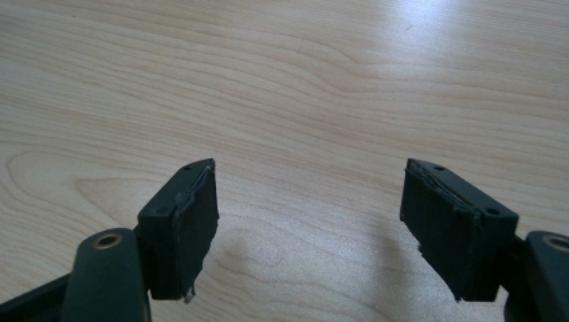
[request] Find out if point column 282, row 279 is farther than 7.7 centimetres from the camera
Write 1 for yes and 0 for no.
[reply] 1
